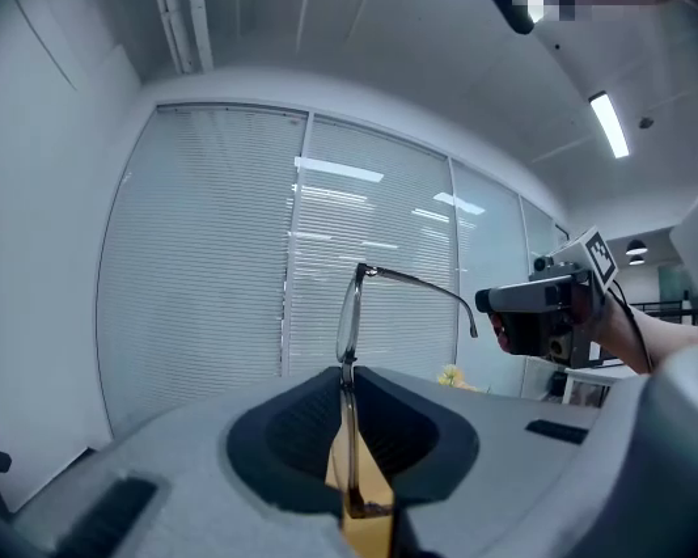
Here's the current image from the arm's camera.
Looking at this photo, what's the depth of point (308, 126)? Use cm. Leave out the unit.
99.7
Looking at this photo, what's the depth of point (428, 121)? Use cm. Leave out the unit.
128.4
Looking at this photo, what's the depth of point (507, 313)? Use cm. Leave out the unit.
18.3
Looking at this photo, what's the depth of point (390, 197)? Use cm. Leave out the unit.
112.8
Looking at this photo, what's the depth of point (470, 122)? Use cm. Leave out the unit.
144.9
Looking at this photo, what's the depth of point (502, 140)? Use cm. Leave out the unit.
159.7
